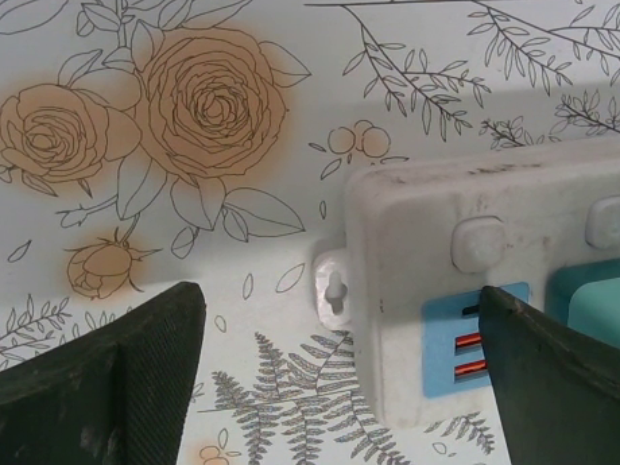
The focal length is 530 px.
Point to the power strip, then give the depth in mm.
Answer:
(554, 194), 141 mm

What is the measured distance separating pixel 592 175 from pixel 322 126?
0.252 feet

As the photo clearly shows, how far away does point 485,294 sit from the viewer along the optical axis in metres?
0.138

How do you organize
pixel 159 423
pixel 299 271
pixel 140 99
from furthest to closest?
1. pixel 299 271
2. pixel 140 99
3. pixel 159 423

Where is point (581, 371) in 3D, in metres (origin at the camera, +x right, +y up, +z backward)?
(0.044, -0.022, -0.083)

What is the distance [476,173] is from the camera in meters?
0.141

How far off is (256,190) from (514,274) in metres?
0.078

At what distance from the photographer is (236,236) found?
161 mm

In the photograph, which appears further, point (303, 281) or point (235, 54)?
point (303, 281)

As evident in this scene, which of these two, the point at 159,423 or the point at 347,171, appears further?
the point at 347,171

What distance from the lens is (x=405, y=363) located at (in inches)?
5.95

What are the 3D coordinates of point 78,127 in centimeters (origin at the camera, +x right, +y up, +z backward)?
(-6.1, 2.8, -14.2)

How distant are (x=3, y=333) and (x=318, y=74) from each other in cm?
11.9

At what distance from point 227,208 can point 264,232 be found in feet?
0.045

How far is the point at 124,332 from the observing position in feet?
0.350

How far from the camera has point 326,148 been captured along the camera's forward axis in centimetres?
15.6

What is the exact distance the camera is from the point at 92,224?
0.498 ft

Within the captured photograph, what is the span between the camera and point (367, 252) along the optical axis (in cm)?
13.9
